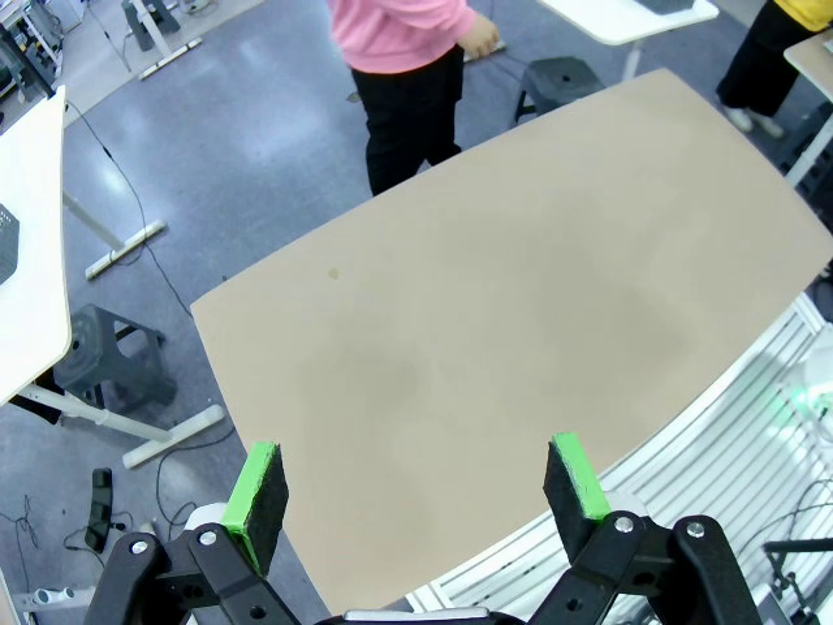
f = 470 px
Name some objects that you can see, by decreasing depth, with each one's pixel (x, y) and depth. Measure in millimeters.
1. gray plastic stool: [552, 83]; 1540 mm
2. black plastic part: [100, 512]; 1489 mm
3. gray plastic stool: [94, 358]; 1321 mm
4. white table: [35, 331]; 820 mm

